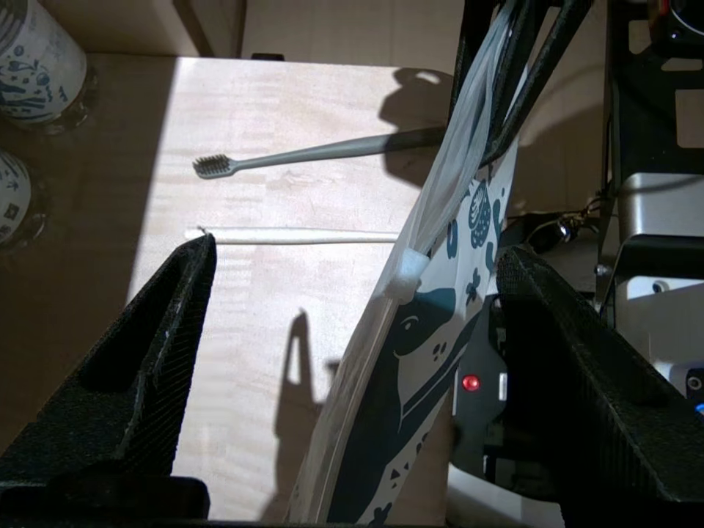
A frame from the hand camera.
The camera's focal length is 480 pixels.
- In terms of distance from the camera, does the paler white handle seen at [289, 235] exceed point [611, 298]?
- no
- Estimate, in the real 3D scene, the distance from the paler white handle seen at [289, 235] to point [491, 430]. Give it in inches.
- Looks like 23.8 in.
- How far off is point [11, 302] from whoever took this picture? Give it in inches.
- Looks like 11.8 in.
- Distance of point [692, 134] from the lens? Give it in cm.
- Looks like 41.1 cm.
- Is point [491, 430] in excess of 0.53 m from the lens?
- yes
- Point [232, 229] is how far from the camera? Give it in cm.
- Roughly 29.9 cm from the viewpoint.
